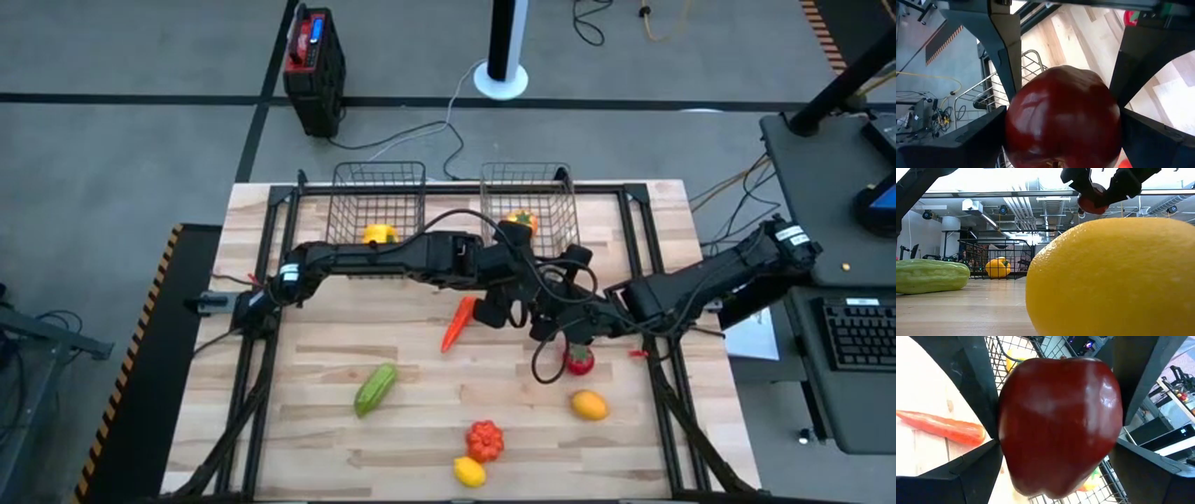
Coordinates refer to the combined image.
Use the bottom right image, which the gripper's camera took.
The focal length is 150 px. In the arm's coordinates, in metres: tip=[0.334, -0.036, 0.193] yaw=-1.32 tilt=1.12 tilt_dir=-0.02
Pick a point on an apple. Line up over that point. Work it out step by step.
Apple: at (1059, 425)
Where the gripper would land: (1060, 445)
Offset right in the image ≈ -0.026 m
Offset up in the image ≈ -0.015 m (measured parallel to the ground, though from here the point appears above the landing spot)
Image right, in the arm's axes = (cos(yaw), sin(yaw)) = (cos(-1.32), sin(-1.32)) = (0.248, -0.969)
Image up, in the arm's axes = (-sin(yaw), cos(yaw)) = (0.969, 0.248)
Move = offset right · image right + offset up · image up = -0.026 · (0.248, -0.969) + (-0.015) · (0.969, 0.248) = (-0.021, 0.021) m
Target = tip + move = (0.334, -0.036) + (-0.021, 0.021) = (0.313, -0.015) m
Distance to move = √((-0.021)² + 0.021²) = 0.030 m
Already lined up (within 0.02 m)? 0.030 ≥ 0.02, so no
